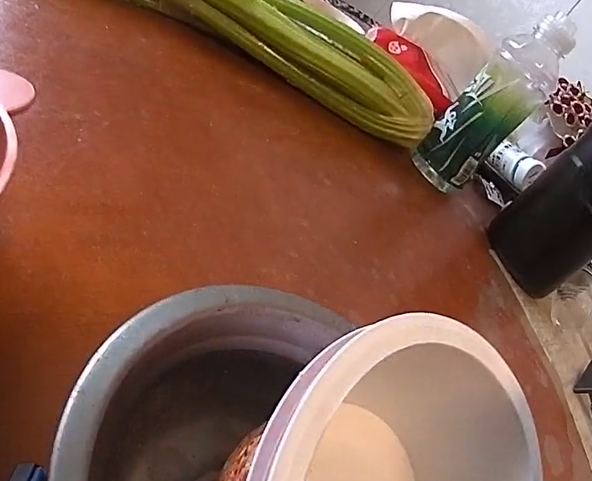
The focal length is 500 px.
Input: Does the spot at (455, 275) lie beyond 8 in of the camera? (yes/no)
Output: yes
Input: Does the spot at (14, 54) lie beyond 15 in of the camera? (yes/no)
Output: no
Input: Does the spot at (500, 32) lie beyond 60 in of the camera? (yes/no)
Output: no
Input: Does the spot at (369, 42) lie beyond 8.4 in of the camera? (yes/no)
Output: yes
